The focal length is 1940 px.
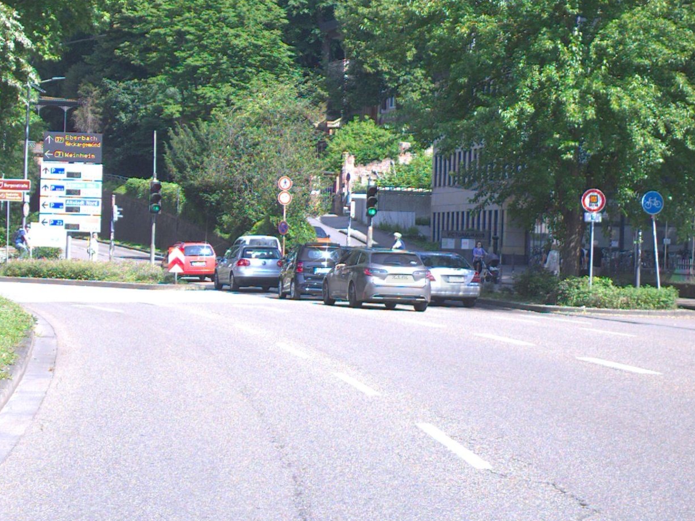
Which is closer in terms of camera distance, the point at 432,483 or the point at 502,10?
the point at 432,483

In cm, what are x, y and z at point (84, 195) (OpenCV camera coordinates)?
(-914, -223, 6707)

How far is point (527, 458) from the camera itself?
527 inches

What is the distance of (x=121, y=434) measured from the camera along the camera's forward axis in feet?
47.6

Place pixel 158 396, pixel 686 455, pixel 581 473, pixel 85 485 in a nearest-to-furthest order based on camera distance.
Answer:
pixel 85 485, pixel 581 473, pixel 686 455, pixel 158 396

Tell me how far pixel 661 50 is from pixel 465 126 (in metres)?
5.41

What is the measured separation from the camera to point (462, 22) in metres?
52.1

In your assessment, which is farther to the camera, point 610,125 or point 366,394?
point 610,125

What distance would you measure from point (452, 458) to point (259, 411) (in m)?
3.64

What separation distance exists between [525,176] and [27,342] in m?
34.5

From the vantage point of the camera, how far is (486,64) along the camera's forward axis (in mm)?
50557

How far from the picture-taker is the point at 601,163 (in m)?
52.9

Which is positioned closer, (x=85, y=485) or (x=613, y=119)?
(x=85, y=485)

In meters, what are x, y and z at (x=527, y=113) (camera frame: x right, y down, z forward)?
(4.43, -3.58, 47.75)

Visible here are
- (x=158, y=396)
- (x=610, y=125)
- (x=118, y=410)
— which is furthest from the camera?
(x=610, y=125)

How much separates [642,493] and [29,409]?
683 cm

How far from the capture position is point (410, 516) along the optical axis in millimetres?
10646

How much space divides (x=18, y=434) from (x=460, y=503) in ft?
15.7

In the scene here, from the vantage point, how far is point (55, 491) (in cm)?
1131

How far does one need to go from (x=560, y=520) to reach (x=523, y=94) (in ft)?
129

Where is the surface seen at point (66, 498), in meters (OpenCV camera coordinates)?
(-1.61, 1.35, 11.03)

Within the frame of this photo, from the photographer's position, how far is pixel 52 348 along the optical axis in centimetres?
2502

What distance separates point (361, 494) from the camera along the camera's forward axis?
11438mm
